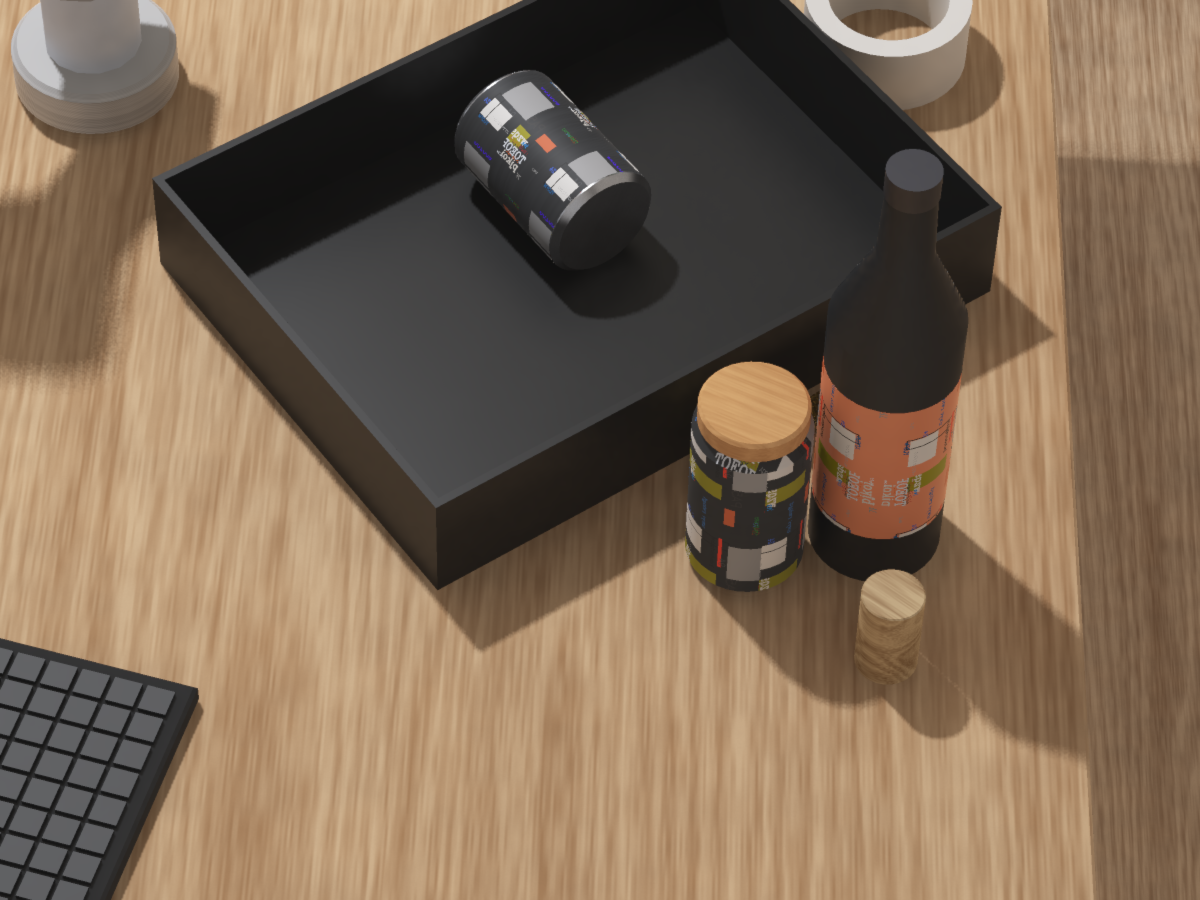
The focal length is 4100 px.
Looking through the camera, the can at (x=552, y=170) is about 8.0 feet away.
A straight line from the cylinder at (x=889, y=626) to the jar at (x=749, y=477) would be 0.4 feet long.
From the lens, the cylinder at (x=889, y=626) is about 7.4 feet away.
The distance from point (x=589, y=466) to the can at (x=552, y=170) is 0.7 feet.
The distance between the lens and the jar at (x=749, y=477) is 7.3 feet.
The estimated depth of point (x=589, y=466) from the camera is 7.6 feet.
Along the camera's viewing axis, point (x=661, y=275) is 8.1 feet out.
